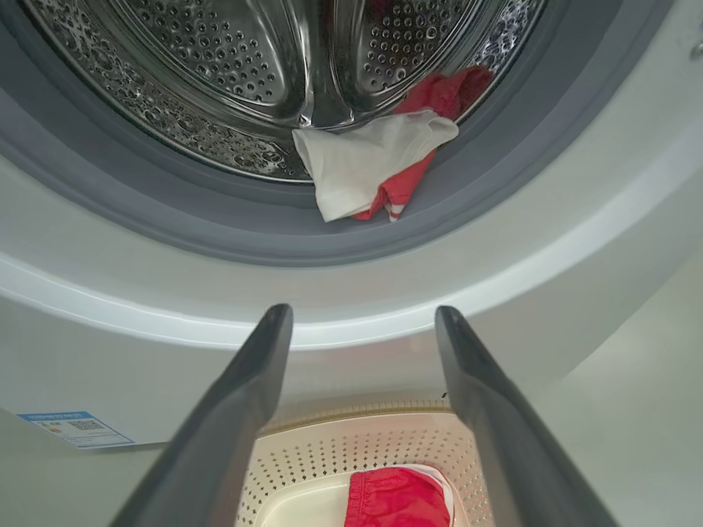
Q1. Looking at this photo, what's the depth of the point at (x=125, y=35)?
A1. Maybe 0.43 m.

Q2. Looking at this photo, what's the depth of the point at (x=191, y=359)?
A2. Maybe 0.28 m.

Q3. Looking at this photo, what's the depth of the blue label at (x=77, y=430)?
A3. Maybe 0.35 m.

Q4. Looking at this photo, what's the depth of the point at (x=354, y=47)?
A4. Maybe 0.46 m.

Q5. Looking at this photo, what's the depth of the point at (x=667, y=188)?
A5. Maybe 0.20 m.

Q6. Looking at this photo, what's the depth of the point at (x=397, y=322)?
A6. Maybe 0.29 m.

